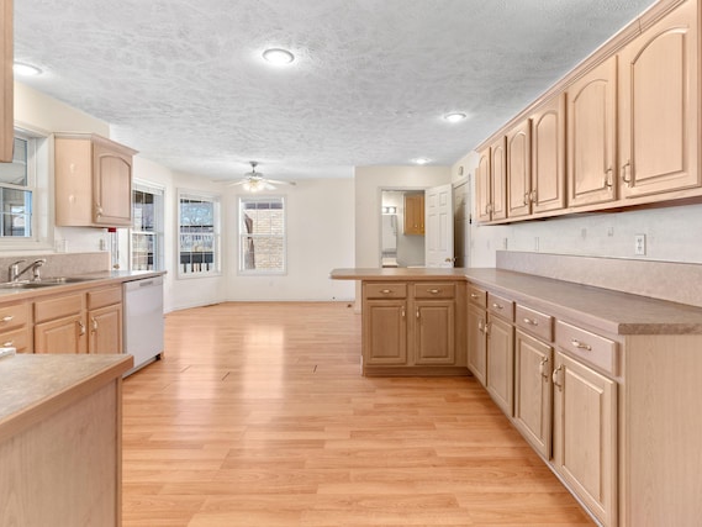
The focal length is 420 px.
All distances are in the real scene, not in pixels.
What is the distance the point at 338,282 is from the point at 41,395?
294 inches

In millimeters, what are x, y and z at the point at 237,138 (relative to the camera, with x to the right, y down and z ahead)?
(-1404, -1549, 5303)

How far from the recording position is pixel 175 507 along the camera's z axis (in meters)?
1.91

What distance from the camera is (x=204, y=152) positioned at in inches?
238

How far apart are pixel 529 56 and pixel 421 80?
2.74ft

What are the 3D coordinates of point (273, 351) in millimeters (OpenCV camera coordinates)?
(-844, 956, 4647)

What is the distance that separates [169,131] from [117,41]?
2278 mm

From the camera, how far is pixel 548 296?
7.07 ft

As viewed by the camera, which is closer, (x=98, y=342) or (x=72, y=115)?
(x=98, y=342)

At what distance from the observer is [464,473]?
2.12 meters

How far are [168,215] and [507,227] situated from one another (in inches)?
223

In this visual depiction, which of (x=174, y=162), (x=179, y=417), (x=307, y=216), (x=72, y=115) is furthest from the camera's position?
(x=307, y=216)

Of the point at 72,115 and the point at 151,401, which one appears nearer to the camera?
the point at 151,401

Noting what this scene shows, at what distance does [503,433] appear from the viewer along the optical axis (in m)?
2.55

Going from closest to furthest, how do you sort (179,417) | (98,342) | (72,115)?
(179,417) → (98,342) → (72,115)

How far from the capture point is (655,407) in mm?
1435

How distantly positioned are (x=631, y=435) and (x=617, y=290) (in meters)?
1.13

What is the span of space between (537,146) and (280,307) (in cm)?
579

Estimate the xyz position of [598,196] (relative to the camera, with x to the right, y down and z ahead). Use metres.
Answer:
(1.26, -0.34, 2.10)

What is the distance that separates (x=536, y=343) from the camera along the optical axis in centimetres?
217

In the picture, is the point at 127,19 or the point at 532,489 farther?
the point at 127,19

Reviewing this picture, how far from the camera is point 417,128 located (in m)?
4.77

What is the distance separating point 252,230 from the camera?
8626 millimetres
